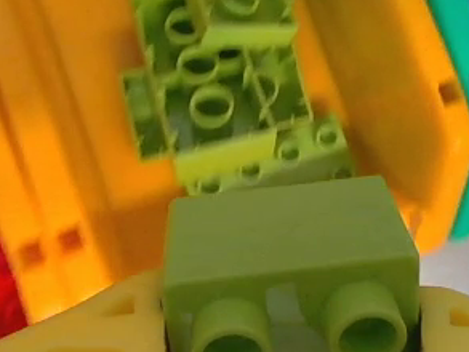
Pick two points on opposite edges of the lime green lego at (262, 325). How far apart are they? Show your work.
Actual size: about 3.2 cm
Opposite edges: (165, 332), (419, 314)
Size in the image = sqrt((419 - 165)^2 + (332 - 314)^2) = 255 px
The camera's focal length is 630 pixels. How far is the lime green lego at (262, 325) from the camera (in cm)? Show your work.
Distance from the camera = focal length * actual size / size in the image = 630 * 3.2 / 255 = 7.9 cm
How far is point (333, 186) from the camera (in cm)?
9.5
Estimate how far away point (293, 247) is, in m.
0.081
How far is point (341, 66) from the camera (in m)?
0.243
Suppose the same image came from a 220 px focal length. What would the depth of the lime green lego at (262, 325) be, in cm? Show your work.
Distance from the camera = focal length * actual size / size in the image = 220 * 3.2 / 255 = 2.8 cm
